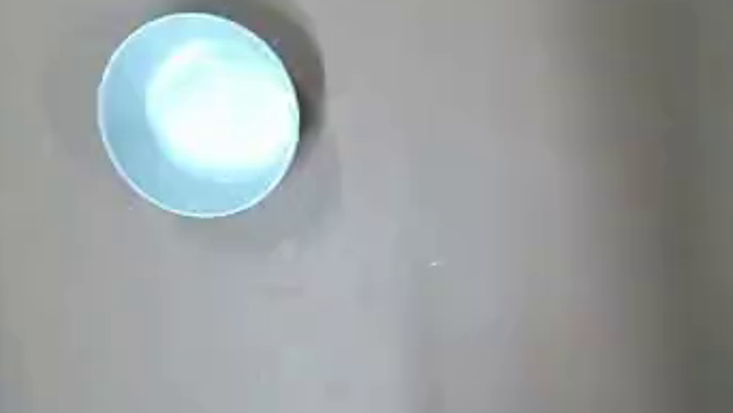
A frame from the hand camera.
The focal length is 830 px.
Prompt: Could you tell me the width of the small bowl at (x=199, y=110)? Tell me briefly.
Response: For the small bowl at (x=199, y=110), the width is 122 millimeters.

Prompt: Depth estimate for the small bowl at (x=199, y=110), please. Use a full sentence.
Response: The scene depth at the small bowl at (x=199, y=110) is 527 millimeters.

